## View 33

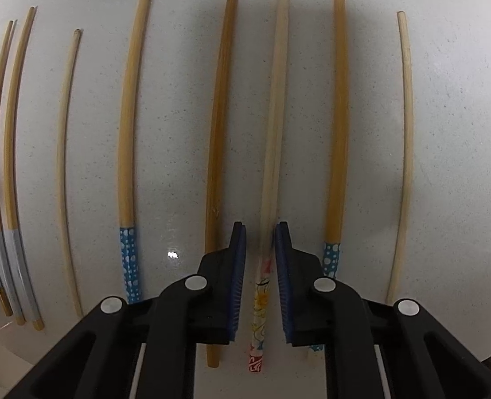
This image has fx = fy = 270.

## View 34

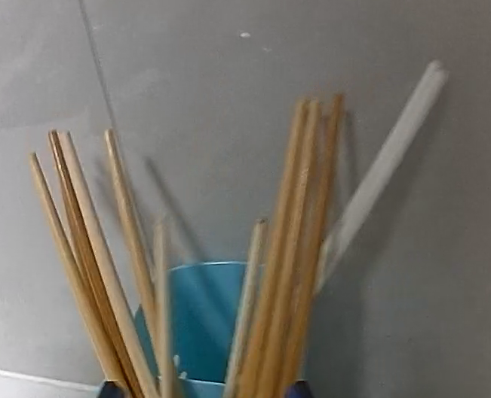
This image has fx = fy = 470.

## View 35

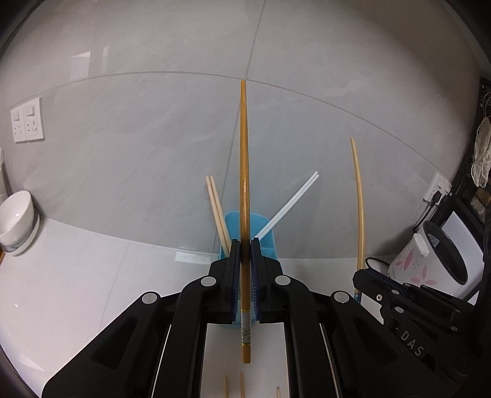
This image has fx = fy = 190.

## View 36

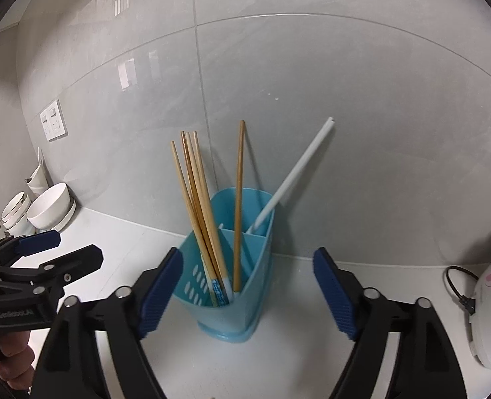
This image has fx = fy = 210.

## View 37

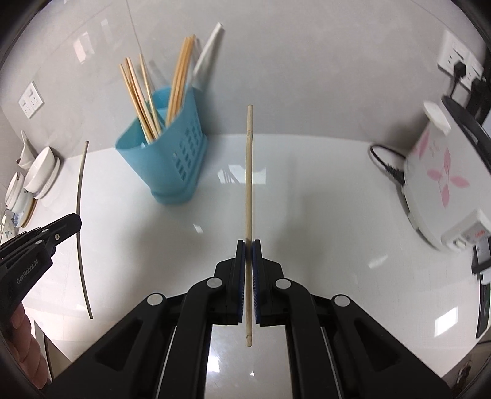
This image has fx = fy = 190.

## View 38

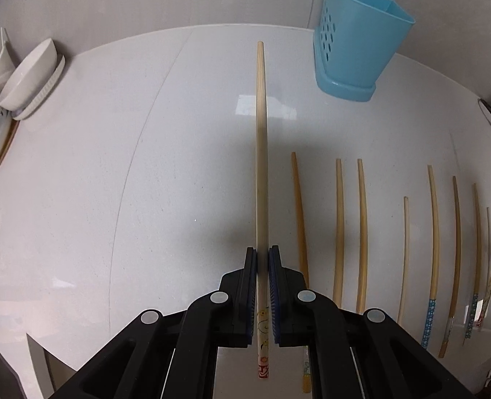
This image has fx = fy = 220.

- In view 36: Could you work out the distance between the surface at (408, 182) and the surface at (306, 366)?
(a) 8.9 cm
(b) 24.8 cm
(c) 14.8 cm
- b
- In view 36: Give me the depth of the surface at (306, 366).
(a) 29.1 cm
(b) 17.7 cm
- b
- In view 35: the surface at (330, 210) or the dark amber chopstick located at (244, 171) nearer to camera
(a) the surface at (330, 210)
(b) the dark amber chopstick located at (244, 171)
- b
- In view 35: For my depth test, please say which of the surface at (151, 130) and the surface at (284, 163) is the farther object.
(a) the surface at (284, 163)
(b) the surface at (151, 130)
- a
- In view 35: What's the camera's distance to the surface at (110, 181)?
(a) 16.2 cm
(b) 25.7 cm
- b
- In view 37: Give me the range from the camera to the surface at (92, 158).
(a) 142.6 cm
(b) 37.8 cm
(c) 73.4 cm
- b
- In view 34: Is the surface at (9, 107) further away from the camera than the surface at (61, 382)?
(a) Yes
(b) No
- b
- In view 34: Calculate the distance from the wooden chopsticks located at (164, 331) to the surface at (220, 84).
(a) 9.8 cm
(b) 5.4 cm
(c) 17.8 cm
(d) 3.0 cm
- a
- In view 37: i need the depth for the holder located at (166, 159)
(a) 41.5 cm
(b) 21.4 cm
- b
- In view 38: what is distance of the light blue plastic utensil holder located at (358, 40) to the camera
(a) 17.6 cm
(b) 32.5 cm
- a
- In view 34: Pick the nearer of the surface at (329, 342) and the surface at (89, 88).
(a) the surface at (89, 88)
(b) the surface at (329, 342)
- a
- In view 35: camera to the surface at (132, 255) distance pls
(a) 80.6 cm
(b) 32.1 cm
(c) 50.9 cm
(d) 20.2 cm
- b
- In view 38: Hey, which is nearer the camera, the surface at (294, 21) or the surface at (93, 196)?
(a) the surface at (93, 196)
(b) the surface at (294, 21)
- a
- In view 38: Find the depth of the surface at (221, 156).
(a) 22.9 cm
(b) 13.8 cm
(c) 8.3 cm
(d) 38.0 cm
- a
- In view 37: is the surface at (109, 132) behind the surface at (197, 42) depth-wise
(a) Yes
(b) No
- a
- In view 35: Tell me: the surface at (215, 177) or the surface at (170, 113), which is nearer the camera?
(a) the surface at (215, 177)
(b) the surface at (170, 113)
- b
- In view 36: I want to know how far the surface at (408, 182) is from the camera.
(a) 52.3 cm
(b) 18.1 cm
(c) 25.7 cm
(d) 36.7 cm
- b
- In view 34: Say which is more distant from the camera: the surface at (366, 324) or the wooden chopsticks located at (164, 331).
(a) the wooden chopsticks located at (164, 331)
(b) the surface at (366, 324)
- b
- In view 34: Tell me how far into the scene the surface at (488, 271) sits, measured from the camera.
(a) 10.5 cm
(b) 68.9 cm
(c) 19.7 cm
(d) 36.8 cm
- c
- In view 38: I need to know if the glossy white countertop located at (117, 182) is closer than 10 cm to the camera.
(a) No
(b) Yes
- a
